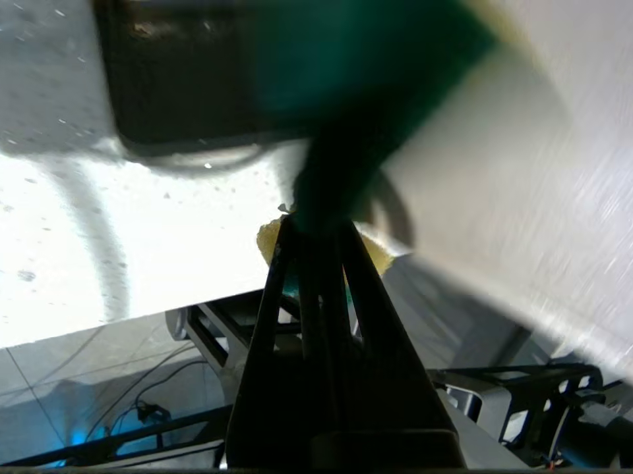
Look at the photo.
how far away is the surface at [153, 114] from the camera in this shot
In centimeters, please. Approximately 17 cm.
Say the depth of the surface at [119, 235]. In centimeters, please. About 20 cm.
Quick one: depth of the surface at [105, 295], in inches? The camera is 9 in from the surface at [105, 295].
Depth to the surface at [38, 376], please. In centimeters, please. Approximately 131 cm.
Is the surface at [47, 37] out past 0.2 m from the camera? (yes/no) no
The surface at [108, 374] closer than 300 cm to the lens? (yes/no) yes
